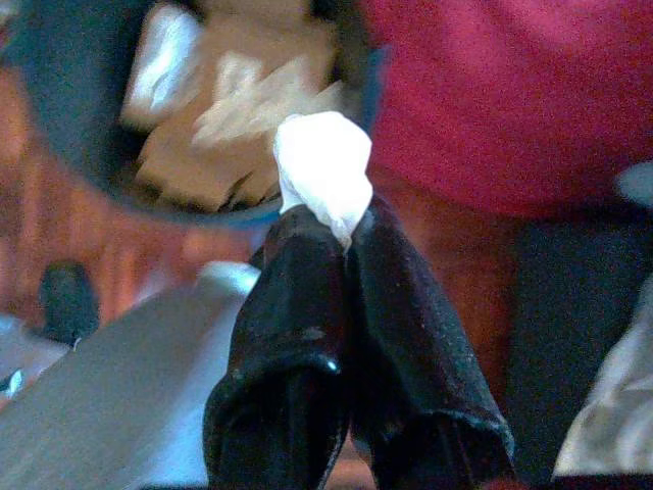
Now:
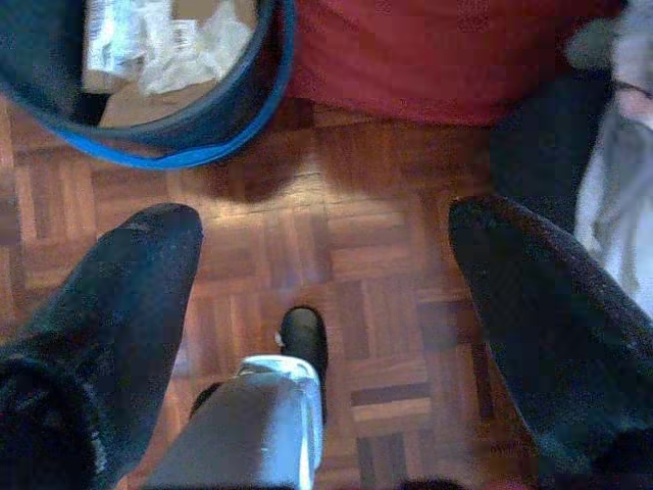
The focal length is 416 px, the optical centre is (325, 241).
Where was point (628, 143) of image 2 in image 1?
out of view
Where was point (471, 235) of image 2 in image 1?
on the gripper
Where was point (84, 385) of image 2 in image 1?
on the gripper
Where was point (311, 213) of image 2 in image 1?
hidden
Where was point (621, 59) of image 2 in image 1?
out of view
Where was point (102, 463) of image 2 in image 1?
on the gripper
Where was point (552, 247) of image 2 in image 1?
on the gripper
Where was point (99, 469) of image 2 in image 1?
on the gripper
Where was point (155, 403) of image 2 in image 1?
on the gripper
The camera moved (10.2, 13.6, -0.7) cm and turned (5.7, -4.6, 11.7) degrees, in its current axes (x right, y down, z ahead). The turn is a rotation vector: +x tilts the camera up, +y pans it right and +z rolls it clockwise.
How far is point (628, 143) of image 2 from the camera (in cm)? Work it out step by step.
Match in image 1: out of view, so can't triangulate
Estimated depth ~ 36.4 cm
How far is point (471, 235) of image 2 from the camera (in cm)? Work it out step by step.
Match in image 1: it moves with the camera, so can't triangulate
Estimated depth ~ 9.2 cm
